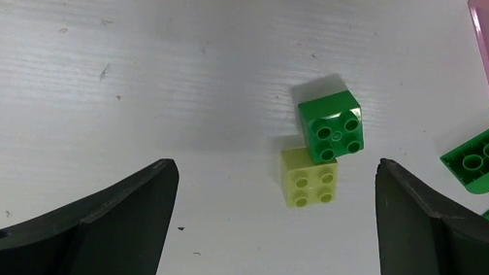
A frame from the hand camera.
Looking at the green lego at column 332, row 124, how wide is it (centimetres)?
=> 3.2 cm
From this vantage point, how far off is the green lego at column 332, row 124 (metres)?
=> 0.211 m
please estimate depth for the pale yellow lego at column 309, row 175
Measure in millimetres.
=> 228 mm
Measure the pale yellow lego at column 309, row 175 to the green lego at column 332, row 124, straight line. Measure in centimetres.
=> 3.7 cm
